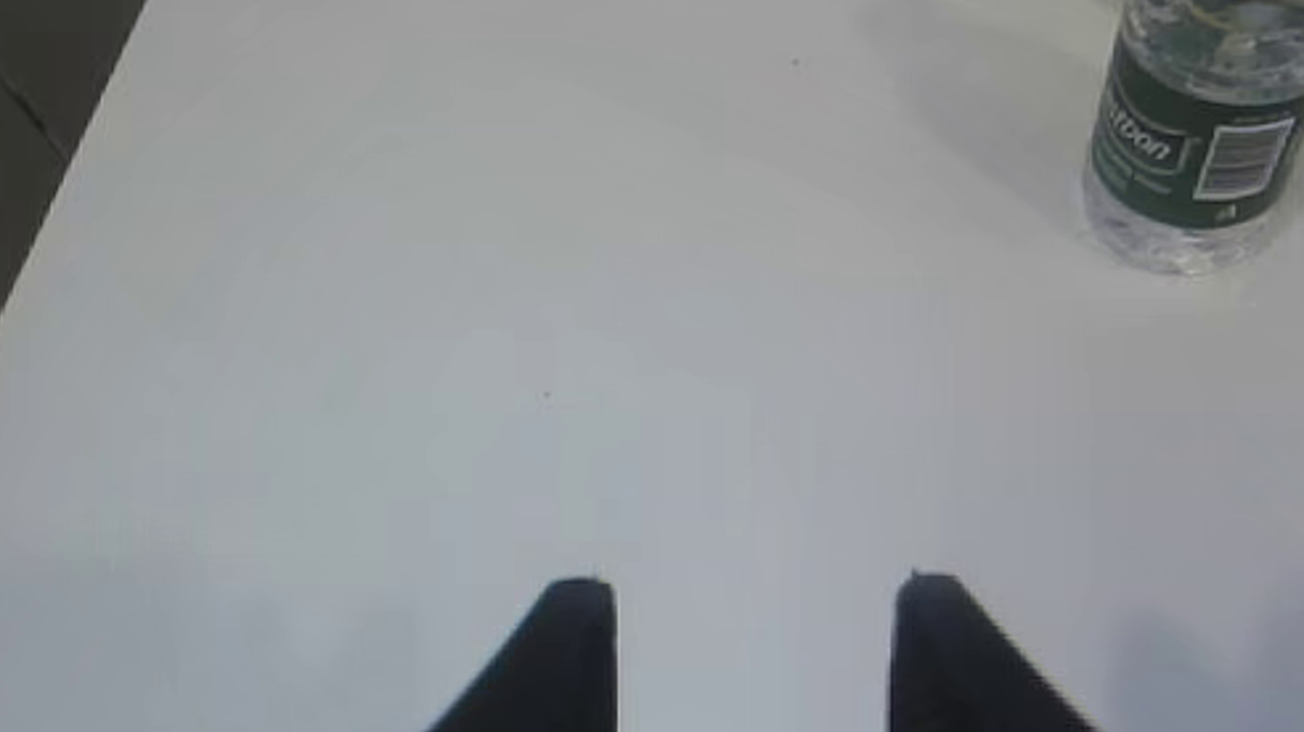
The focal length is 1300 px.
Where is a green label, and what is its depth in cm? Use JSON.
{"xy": [1188, 160], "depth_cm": 36.4}
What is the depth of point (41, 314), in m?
0.437
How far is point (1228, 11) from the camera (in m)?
0.326
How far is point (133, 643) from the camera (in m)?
0.369
